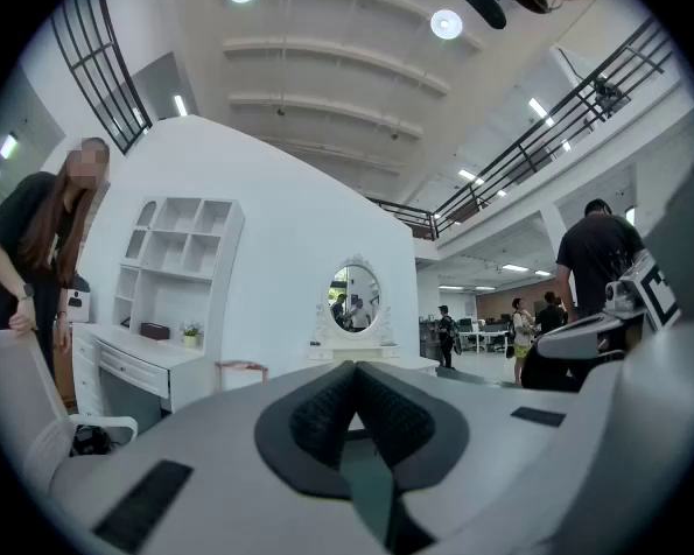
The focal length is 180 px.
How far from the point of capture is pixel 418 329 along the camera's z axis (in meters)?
1.570

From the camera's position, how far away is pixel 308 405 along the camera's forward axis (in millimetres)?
65

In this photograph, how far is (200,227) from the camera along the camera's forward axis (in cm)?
110.9

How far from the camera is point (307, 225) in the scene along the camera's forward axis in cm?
155.8

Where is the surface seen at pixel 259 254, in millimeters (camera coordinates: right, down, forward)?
(-732, -187, 1382)

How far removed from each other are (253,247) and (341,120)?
5049mm

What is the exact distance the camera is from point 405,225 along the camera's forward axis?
186.4 cm

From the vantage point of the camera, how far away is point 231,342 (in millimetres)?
1164

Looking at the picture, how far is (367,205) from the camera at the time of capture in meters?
1.802

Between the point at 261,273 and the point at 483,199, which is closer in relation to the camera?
the point at 261,273

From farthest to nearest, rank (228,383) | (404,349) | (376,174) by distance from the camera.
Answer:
1. (376,174)
2. (404,349)
3. (228,383)

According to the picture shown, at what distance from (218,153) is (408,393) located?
2.555 m

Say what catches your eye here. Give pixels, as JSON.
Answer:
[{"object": "mirror", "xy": [356, 299]}]

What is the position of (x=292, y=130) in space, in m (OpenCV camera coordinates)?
(-1.668, -4.371, 4.164)

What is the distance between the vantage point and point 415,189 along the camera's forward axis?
5213 mm

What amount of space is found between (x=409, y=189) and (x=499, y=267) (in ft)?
13.034

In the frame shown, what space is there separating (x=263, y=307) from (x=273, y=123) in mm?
5522

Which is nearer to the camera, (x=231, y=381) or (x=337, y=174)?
(x=231, y=381)
